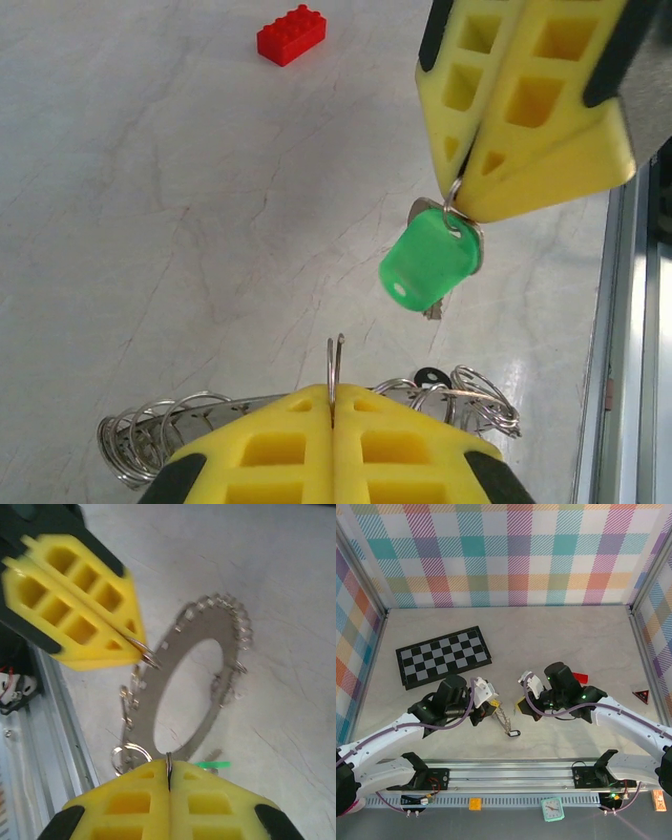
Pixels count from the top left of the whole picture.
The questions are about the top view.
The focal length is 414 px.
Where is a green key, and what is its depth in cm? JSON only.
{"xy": [432, 268], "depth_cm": 10.9}
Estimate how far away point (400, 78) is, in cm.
37.9
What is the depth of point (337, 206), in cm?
29.8
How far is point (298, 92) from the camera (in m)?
0.357
